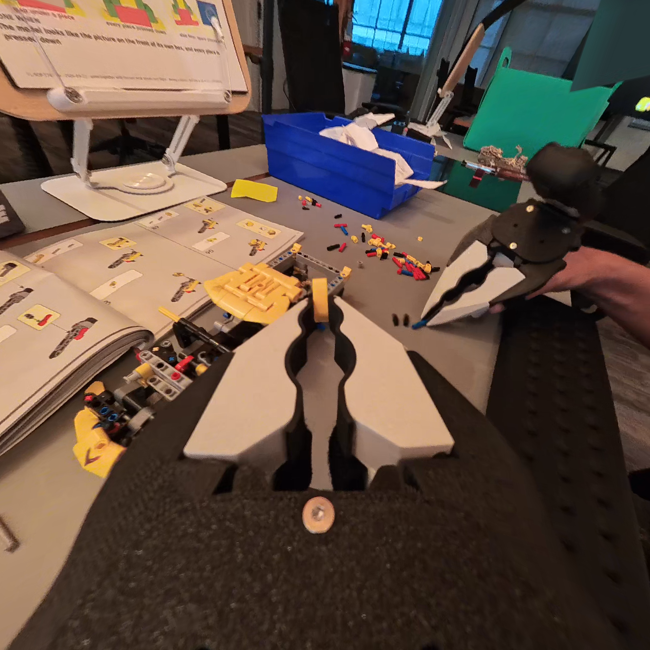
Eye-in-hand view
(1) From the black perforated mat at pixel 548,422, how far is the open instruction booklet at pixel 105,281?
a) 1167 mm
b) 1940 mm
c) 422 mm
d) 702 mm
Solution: c
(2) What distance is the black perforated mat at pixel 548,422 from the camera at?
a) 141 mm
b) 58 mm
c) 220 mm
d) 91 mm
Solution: c
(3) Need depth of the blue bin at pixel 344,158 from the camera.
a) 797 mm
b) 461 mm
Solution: b
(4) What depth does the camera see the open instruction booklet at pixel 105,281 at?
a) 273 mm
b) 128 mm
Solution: a
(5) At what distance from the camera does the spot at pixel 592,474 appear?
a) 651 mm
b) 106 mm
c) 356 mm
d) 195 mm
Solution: d
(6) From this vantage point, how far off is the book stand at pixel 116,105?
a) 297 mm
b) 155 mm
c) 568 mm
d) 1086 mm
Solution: a
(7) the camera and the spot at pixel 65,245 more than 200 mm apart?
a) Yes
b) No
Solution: a
